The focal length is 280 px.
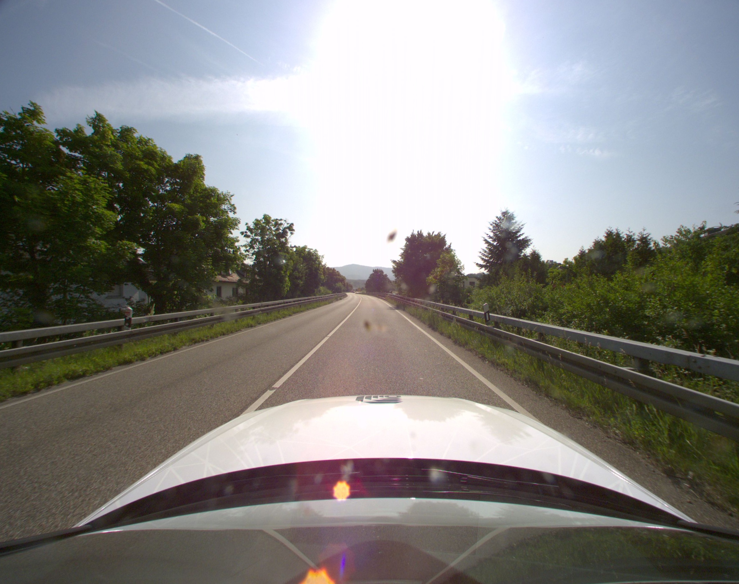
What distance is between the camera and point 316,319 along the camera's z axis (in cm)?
1568

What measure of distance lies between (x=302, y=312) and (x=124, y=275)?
467 inches

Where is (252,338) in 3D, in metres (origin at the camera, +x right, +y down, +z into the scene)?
(-4.18, 1.62, 9.47)

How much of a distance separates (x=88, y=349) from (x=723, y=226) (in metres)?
24.7

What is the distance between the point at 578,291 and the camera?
653 centimetres

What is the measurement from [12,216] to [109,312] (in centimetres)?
325

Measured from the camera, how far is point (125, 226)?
32.9 ft

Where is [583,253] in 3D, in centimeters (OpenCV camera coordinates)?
(1681, -289, 2229)

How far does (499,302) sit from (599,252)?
15.5 meters

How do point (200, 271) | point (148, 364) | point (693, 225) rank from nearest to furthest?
point (148, 364) < point (200, 271) < point (693, 225)

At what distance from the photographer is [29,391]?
4.49 meters

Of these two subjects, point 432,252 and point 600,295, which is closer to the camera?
point 600,295

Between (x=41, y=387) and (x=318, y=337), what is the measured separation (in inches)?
233

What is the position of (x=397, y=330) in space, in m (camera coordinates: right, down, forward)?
(0.88, 1.55, 10.95)

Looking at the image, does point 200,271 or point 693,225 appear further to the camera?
point 693,225

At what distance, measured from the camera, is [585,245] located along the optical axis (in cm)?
2246

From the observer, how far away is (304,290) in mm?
35231

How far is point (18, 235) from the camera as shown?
747 cm

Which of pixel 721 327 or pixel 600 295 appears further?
pixel 600 295

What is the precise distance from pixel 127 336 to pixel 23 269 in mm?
3902

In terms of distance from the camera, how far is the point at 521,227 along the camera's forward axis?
137 ft

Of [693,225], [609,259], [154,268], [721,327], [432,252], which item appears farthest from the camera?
[432,252]

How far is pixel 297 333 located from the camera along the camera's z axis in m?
10.5
